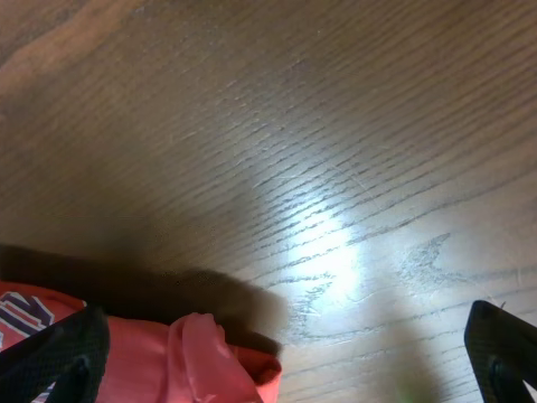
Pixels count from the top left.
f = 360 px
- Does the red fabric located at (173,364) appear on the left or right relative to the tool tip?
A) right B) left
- B
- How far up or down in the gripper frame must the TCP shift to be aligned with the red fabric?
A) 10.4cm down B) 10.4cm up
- A
